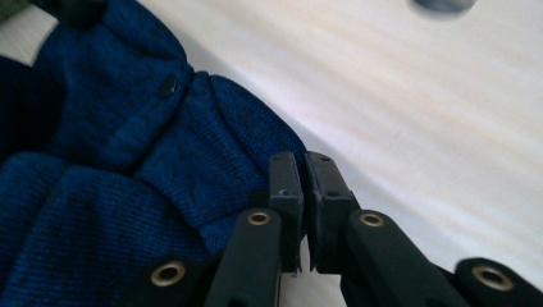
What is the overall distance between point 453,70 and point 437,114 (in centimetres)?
3.8

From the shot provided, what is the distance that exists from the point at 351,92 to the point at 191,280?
16.5cm

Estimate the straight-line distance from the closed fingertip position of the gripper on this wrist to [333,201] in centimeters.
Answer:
4.1

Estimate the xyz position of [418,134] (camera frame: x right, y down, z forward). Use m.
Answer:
(0.090, -0.011, 0.170)

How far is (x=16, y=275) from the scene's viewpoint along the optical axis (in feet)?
0.280

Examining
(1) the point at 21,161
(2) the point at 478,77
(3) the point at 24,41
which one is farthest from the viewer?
(3) the point at 24,41

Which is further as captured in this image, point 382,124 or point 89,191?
point 382,124

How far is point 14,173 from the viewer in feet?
0.320

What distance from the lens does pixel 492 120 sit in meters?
0.169

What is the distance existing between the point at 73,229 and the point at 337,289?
11.9 centimetres

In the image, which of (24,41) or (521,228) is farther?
(24,41)

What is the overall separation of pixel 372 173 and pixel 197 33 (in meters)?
0.172

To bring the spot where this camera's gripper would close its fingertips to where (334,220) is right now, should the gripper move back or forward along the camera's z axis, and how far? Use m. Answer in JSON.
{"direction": "back", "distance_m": 0.039}

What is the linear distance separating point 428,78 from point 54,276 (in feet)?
0.721

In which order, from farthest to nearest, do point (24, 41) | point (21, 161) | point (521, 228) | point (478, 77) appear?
point (24, 41) > point (478, 77) > point (521, 228) > point (21, 161)

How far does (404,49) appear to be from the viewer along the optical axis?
199mm

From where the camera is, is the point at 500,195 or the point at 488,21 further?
the point at 488,21

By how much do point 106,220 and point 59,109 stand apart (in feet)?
0.342

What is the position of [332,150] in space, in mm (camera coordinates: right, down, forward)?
(38, -2, 172)

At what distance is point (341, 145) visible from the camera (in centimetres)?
17.3

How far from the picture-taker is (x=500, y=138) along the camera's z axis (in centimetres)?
16.4

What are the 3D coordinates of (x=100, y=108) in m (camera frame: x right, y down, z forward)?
(-0.092, -0.024, 0.150)

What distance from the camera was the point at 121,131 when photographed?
5.41 inches

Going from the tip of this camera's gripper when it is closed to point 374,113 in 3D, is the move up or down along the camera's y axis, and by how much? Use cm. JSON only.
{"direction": "up", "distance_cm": 3.2}

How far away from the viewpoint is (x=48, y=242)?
89 mm

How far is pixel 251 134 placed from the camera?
113mm

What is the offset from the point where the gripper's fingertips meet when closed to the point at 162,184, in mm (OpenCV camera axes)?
(-56, 7, 7)
